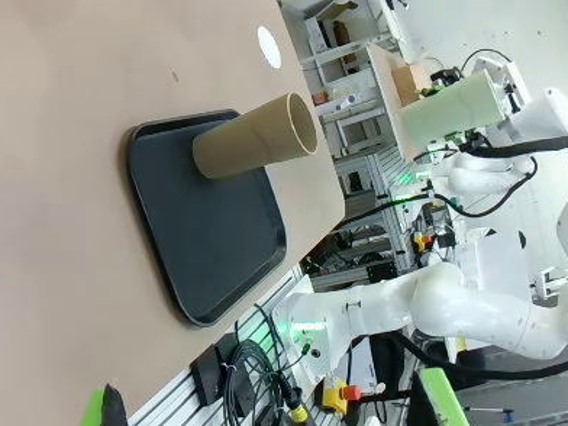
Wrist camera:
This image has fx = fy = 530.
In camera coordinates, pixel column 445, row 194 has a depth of 106.6 inches.
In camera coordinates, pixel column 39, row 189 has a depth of 18.3 inches.
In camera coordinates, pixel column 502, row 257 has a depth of 102.1 inches.
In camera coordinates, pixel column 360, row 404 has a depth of 53.8 inches.
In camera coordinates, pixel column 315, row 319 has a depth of 45.0 inches.
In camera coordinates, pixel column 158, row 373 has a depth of 21.8 inches.
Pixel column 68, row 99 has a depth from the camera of 20.8 inches.
